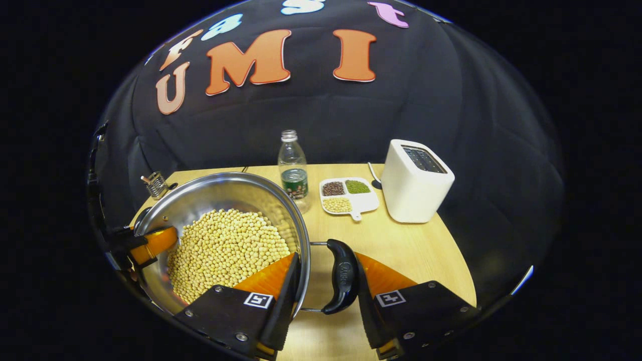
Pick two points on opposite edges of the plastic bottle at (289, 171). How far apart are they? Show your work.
Real size ≈ 5.1 cm
Edge pixels: (280, 173), (306, 170)
Size in the image = √((306 − 280)² + (173 − 170)²) = 26 px
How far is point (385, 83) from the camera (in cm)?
43.0
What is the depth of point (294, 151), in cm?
29.7
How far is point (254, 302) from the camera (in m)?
0.063
